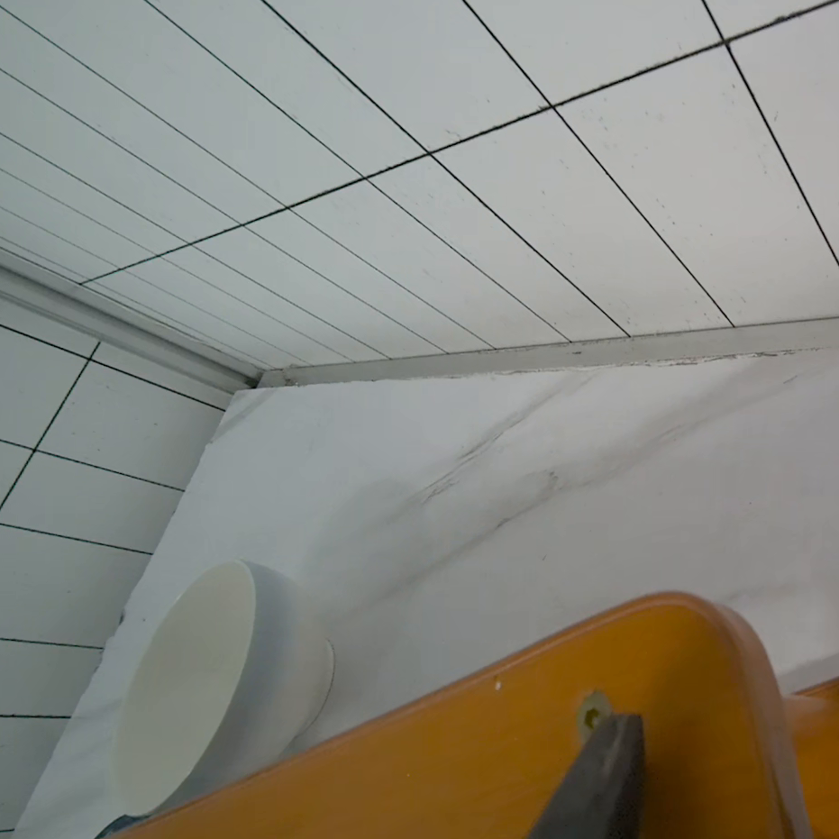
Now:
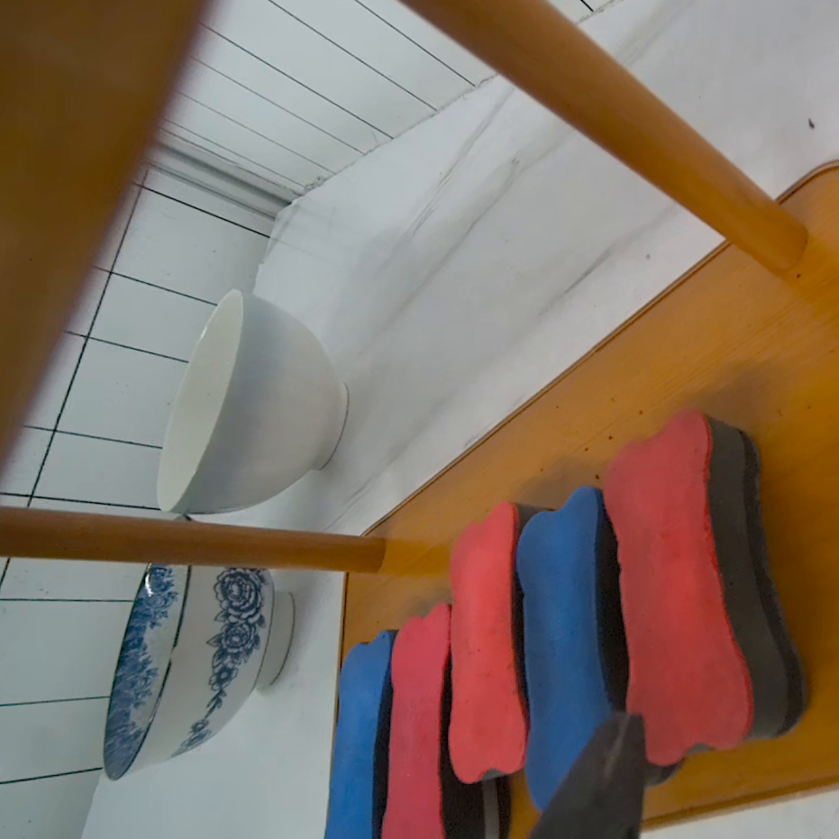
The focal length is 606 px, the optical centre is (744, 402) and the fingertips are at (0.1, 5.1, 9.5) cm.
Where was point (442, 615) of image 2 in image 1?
out of view
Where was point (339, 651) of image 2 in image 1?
out of view
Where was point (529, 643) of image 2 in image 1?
out of view
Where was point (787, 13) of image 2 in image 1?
[829, 459]
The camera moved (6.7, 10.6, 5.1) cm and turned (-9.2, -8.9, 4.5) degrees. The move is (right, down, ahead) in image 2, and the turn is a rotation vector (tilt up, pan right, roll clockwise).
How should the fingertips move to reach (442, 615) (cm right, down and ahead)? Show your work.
Match in image 1: out of view, so can't triangulate
Estimated depth ≈ 19.7 cm
Right of the camera ≈ -9.8 cm
Down from the camera ≈ 6.5 cm
Offset = (right, down, depth) - fingertips = (-9.8, 6.5, 19.7) - (0.1, 5.1, 9.5) = (-9.9, 1.4, 10.2) cm
Would closing now pinch that exact spot? no
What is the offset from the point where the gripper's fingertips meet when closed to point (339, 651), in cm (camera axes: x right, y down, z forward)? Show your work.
Match in image 1: out of view, so can't triangulate
Estimated depth ≈ 27.9 cm
Right of the camera ≈ -18.7 cm
Down from the camera ≈ 10.7 cm
Offset = (right, down, depth) - fingertips = (-18.7, 10.7, 27.9) - (0.1, 5.1, 9.5) = (-18.8, 5.6, 18.4) cm
Would closing now pinch that exact spot? no
